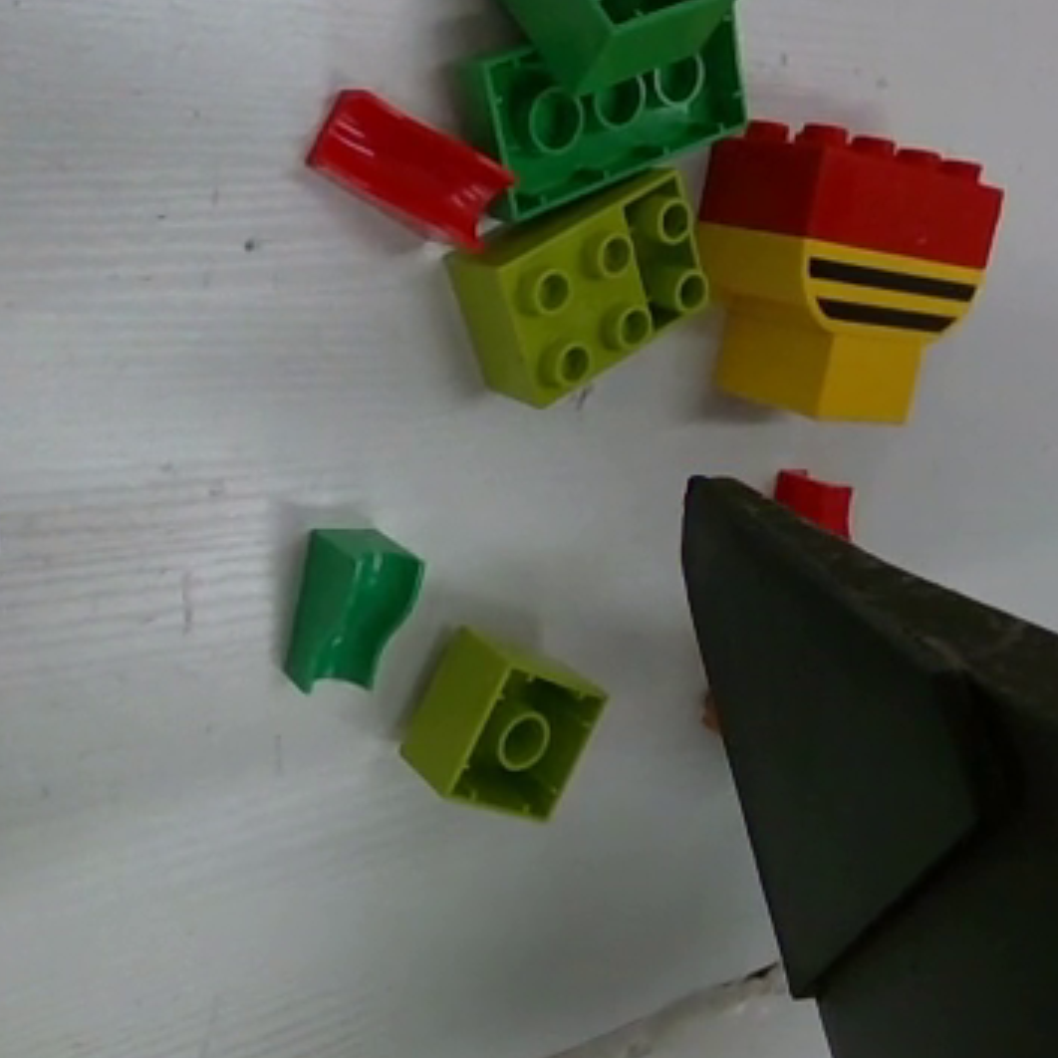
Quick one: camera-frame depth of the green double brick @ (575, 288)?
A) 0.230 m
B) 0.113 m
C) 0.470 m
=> A
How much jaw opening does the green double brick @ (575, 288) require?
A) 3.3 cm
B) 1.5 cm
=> A
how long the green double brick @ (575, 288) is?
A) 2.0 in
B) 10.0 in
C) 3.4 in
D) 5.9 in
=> A
